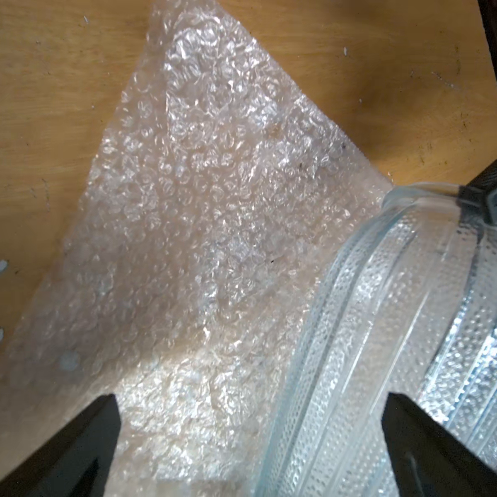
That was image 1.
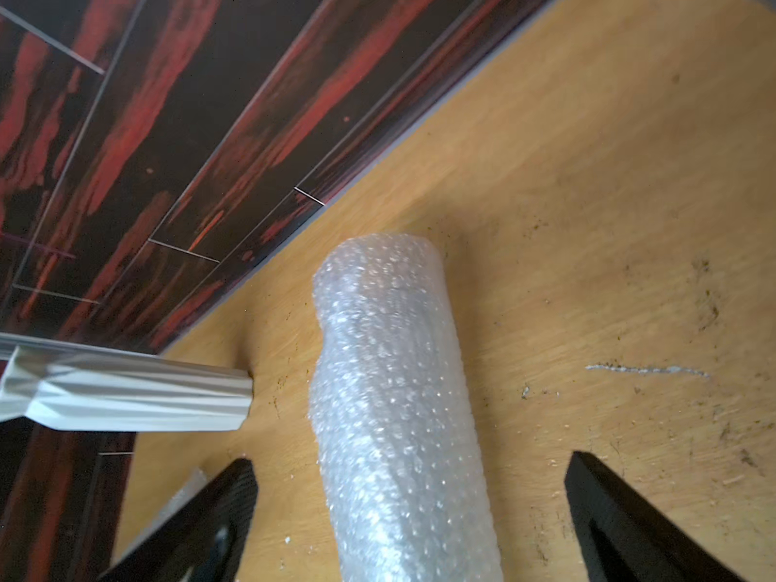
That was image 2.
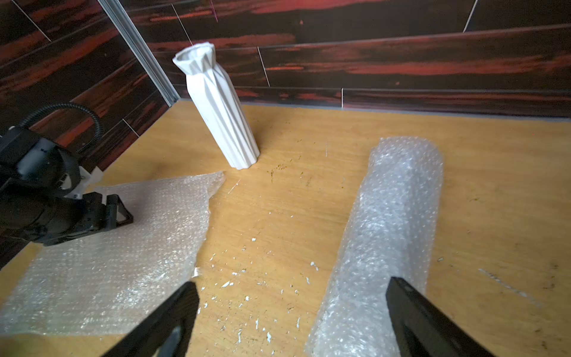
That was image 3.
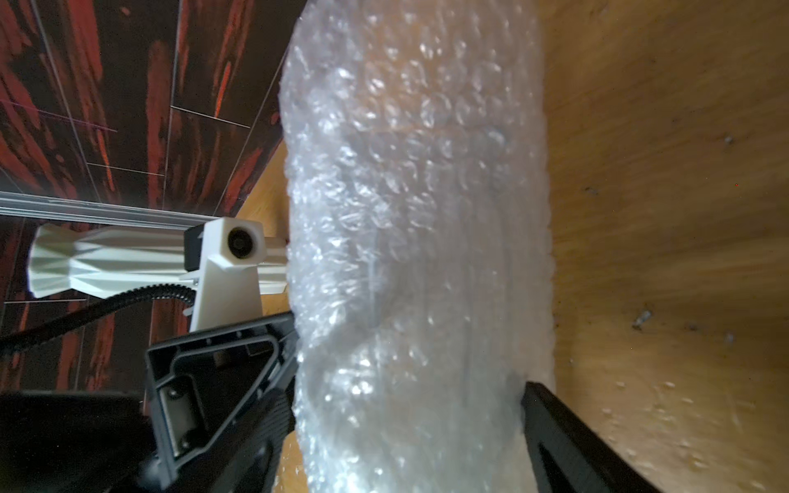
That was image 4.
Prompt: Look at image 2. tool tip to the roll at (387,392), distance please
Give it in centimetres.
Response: 11.2 centimeters

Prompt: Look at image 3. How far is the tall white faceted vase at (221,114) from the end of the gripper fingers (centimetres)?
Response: 35.3 centimeters

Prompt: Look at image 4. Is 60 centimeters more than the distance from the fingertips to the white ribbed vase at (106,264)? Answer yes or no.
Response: yes

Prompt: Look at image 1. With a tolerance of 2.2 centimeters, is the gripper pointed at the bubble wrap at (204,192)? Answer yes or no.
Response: no

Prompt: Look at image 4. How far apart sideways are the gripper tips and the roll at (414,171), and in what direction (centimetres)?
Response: right: 0.4 centimeters

